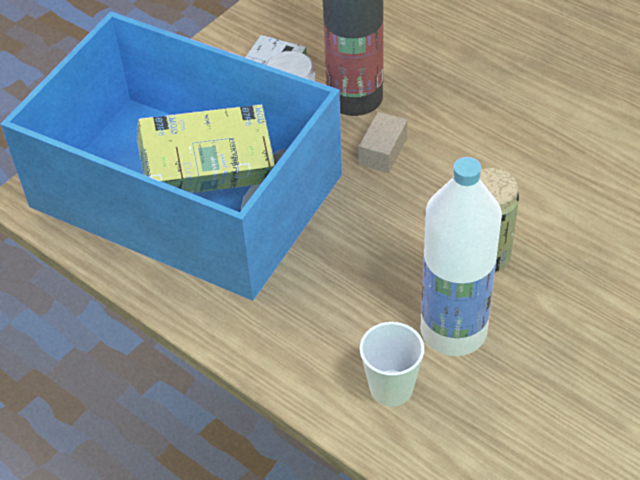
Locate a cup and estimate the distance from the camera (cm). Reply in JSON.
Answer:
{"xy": [391, 356], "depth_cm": 151.6}

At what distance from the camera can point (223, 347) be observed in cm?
157.2

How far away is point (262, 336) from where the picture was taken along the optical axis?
158.1 cm

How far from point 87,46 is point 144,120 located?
0.180 m

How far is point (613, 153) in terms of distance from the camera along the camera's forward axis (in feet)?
5.801

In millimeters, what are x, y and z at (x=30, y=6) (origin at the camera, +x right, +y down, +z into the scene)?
(-755, -609, 3118)

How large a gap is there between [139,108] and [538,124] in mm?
616

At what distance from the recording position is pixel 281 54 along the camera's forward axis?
5.811 ft

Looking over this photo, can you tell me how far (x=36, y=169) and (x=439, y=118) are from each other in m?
0.608

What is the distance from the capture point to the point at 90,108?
178.3cm

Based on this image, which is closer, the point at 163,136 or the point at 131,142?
the point at 163,136

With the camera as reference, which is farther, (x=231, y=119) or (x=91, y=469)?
(x=91, y=469)

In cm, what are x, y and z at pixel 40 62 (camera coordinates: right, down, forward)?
(-69.6, -44.2, 297.7)

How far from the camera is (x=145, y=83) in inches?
71.89

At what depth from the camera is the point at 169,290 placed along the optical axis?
1636mm

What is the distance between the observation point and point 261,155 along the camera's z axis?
1.635 metres

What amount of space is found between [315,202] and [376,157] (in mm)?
119

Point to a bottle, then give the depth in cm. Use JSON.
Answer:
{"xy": [459, 262], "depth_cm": 140.1}

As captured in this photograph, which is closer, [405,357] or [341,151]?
[405,357]
